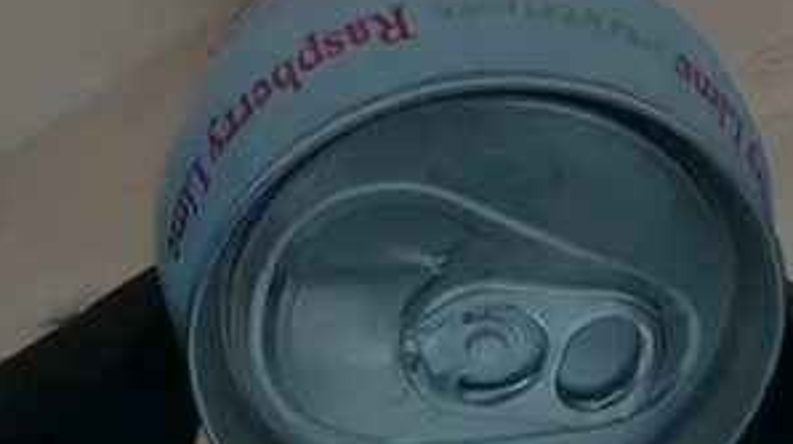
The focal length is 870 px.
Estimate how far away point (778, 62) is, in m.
0.195
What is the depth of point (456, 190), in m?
0.076
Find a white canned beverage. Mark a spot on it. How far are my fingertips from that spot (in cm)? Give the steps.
Where the fingertips would meet: at (464, 305), depth ≈ 11.0 cm
White canned beverage: at (469, 253), depth ≈ 7.7 cm
Forward = object depth − fingertip depth = 7.7 − 11.0 = -3.3 cm
Right of the fingertips ≈ -0.2 cm
Down from the fingertips ≈ -1.0 cm
Distance = √(forward² + right² + down²) = √((-3.3)² + (-0.2)² + (-1.0)²) = 3.5 cm
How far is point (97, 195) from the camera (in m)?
0.201
